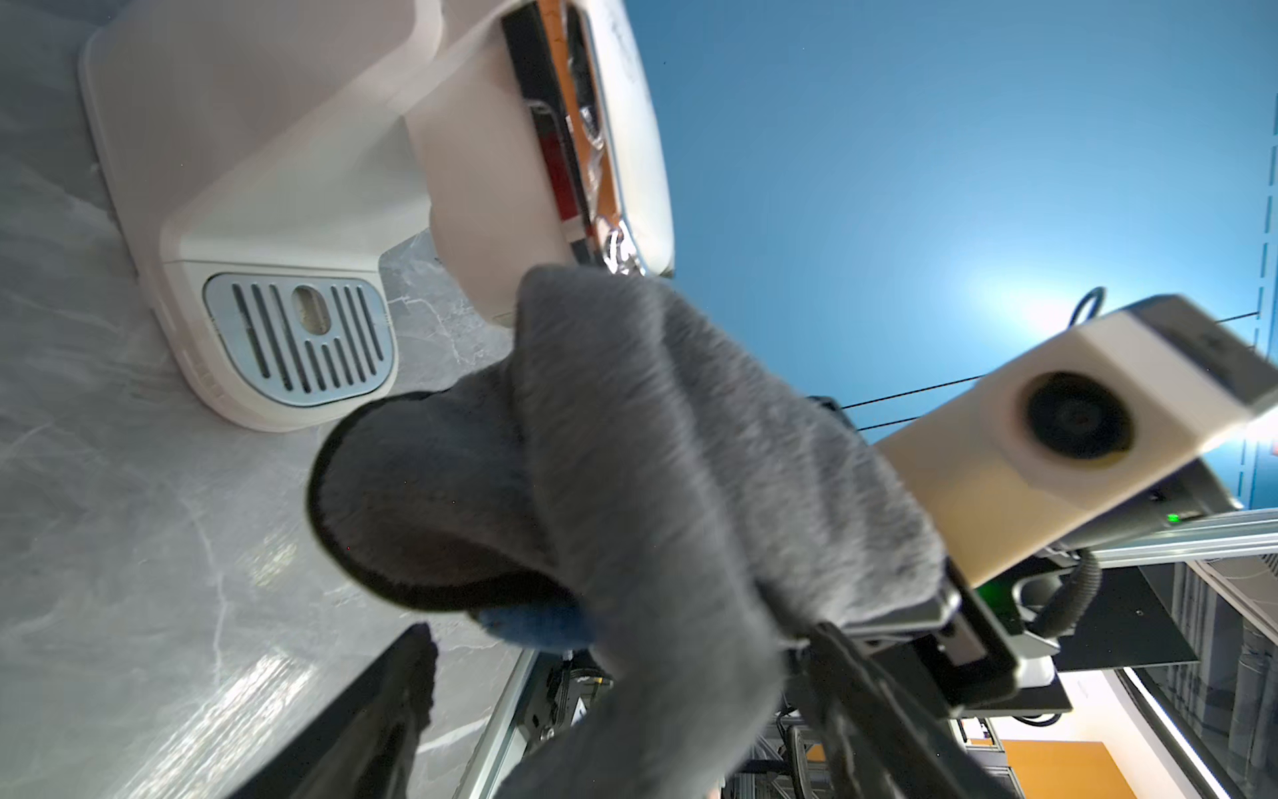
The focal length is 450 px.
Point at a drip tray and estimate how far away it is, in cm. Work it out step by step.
Position in the image: (303, 331)
Opposite edges: (295, 405), (301, 278)
Size in pixels = sqrt((301 - 295)^2 + (405 - 278)^2) = 127 px
True size: about 7.3 cm
Depth = focal length * true size / size in pixels = 450 * 7.3 / 127 = 25.9 cm
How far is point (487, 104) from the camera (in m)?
0.159
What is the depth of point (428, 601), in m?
0.098
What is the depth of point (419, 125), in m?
0.172
